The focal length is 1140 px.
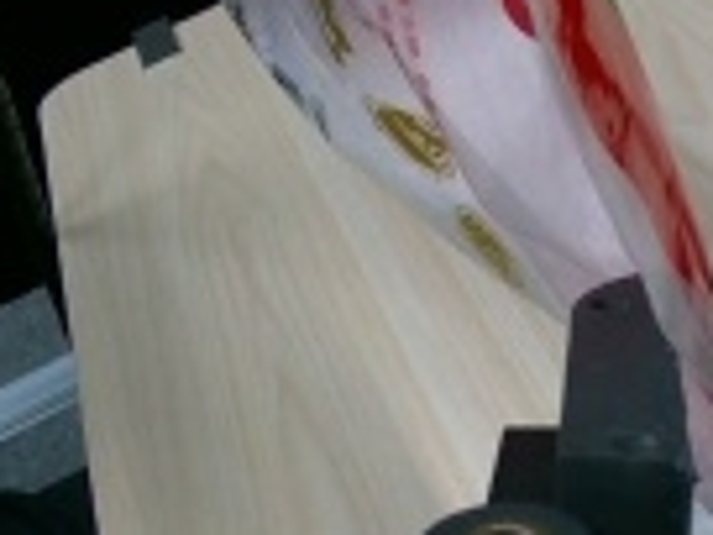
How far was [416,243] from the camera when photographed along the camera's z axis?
414mm

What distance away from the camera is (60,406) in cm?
146.7

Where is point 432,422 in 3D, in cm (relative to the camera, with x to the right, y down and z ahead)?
(2.4, 4.6, 34.5)

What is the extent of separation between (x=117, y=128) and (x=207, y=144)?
0.065 metres

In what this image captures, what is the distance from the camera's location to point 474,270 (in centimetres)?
38.9

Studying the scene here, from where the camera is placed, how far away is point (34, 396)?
1502 millimetres

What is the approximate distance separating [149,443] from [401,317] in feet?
0.296

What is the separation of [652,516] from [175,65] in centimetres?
55.5

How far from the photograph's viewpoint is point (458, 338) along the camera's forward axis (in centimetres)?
36.7

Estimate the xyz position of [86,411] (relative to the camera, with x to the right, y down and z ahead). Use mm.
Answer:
(-89, 50, 423)

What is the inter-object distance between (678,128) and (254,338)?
6.56 inches

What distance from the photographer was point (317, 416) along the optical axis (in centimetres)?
36.9

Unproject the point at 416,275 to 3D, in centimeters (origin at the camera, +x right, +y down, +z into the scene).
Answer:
(2.2, 0.3, 40.0)

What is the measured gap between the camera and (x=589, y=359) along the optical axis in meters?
0.090

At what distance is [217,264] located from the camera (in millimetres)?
457

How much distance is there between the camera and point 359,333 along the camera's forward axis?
391mm

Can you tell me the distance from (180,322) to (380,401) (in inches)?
4.13
